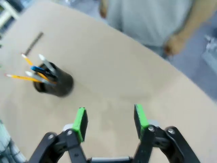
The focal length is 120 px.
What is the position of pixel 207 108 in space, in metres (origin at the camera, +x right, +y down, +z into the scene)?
(0.316, 0.077, 0.296)

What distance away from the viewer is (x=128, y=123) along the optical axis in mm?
322

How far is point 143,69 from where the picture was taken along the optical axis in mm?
351

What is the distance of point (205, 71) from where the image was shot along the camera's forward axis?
1.153 metres

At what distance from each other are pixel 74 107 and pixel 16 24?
62.1 centimetres

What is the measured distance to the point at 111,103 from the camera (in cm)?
34.0

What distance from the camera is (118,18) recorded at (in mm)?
453

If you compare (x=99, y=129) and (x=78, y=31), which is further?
(x=78, y=31)

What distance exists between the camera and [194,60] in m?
1.194

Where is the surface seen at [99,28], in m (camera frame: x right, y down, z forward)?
(-0.034, -0.195, 0.403)

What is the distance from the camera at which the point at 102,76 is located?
0.361 m

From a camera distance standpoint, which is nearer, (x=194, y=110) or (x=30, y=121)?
(x=194, y=110)

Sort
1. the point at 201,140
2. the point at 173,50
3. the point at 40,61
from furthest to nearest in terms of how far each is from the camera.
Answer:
the point at 173,50 → the point at 40,61 → the point at 201,140

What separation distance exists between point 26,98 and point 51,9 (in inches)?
16.73

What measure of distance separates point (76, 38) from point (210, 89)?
1523 millimetres

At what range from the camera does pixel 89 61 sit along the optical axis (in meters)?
0.377

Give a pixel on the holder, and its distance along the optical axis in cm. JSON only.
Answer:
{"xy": [56, 84], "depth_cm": 28.9}

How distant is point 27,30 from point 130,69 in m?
0.523
